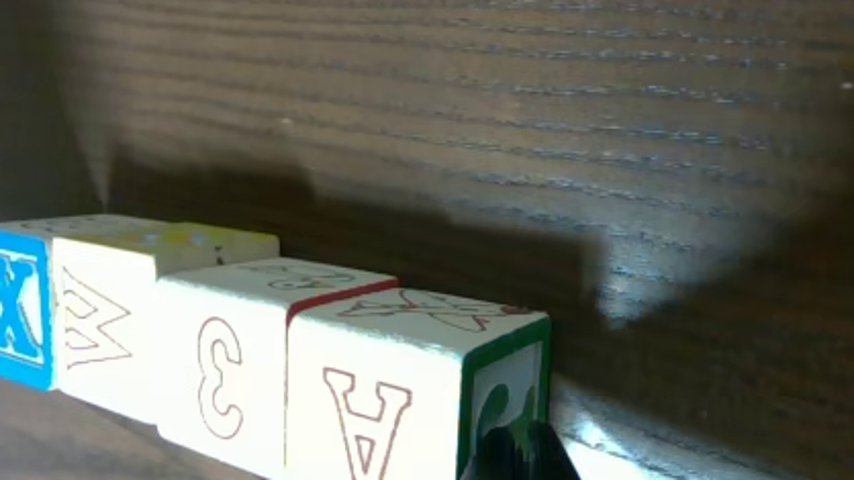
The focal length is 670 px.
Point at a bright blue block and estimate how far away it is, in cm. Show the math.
Position in the image: (5, 254)
Opposite edges: (5, 231), (15, 380)
Apparent span = √((15 − 5)² + (380 − 231)²) = 149 px
Physical span ≈ 3.0 cm
Distance = focal length × physical span ÷ apparent span = 670 × 3.0 ÷ 149 = 13.5 cm
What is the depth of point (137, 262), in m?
0.112
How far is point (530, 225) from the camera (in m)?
0.111
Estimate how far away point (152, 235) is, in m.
0.126
